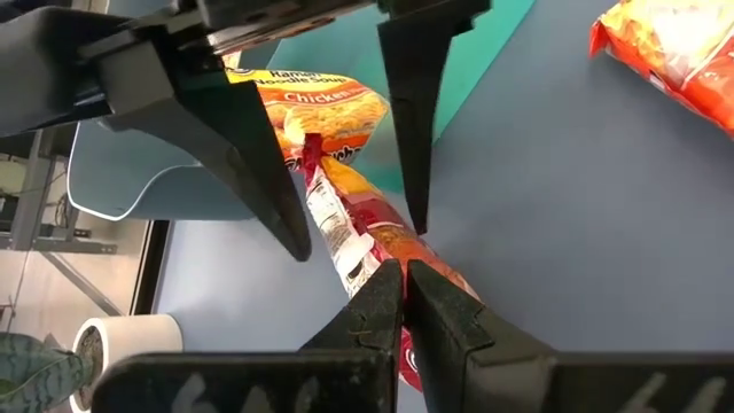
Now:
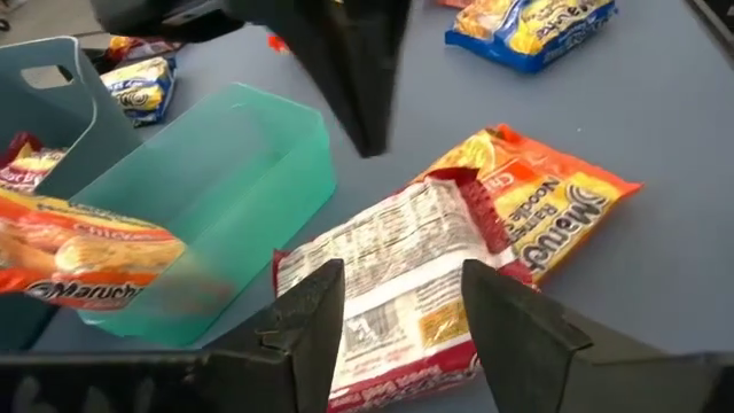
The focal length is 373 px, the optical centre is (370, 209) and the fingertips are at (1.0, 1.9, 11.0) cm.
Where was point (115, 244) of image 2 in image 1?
[322, 109]
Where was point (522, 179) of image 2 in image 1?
out of view
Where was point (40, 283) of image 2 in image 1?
[287, 161]
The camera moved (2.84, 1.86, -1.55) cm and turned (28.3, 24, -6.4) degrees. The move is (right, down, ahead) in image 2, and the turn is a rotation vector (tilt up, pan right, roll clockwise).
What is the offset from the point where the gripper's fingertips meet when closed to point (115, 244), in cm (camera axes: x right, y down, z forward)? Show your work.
Same point in image 1: (322, 109)
Lens distortion: small
Corrected for the turn = (322, 109) rotated by (-28.3, -24, 6.4) degrees = (145, 283)
Disparity in y = 283 - 244 = 39 px
Pixels from centre = 283 - 209 = 74 px
Depth = (focal length × move down - pixels from centre × move ahead) / disparity = (373 × 1.86 - 74 × (-1.55)) / 39 = (693.78 - (-114.7)) / 39 = 808.48 / 39 = 20.7 cm
Right of the camera ≈ -14.3 cm
Down from the camera ≈ 2.0 cm
Offset = (right, down, depth) - fingertips = (-14.3, 2.0, 20.7) - (1.0, 1.9, 11.0) = (-15.3, 0.1, 9.7) cm
Between the fingers? no
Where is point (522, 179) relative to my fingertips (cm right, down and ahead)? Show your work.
Same point in image 1: out of view, so can't triangulate
Depth ≈ 23.3 cm
Right of the camera = (x - centre x) × depth / focal length = (522 - 370) × 23.3 / 373 = 9.5 cm
Down from the camera = (y - centre y) × depth / focal length = (179 - 209) × 23.3 / 373 = -1.9 cm
Offset = (right, down, depth) - fingertips = (9.5, -1.9, 23.3) - (1.0, 1.9, 11.0) = (8.5, -3.8, 12.3) cm
Between the fingers? no
